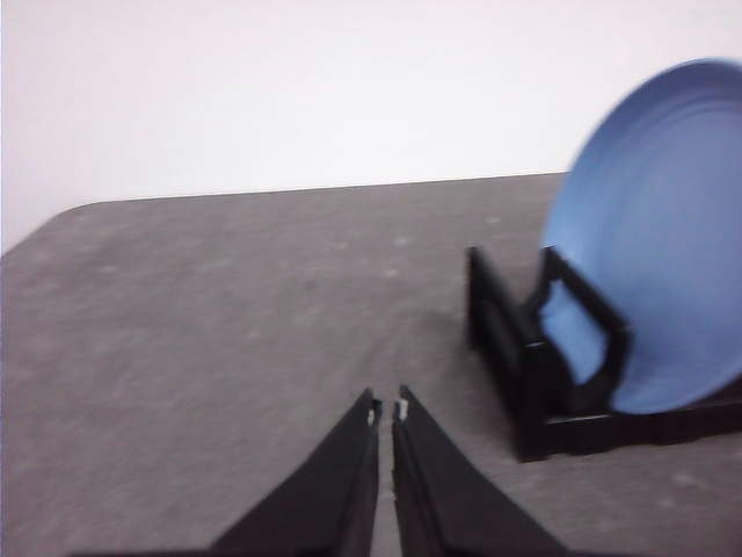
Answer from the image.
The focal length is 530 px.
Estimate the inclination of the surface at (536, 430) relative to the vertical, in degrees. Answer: 5
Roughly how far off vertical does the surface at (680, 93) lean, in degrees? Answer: 23
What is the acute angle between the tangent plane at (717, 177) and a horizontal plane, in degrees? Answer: 78
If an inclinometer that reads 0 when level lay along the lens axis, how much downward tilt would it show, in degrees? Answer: 28
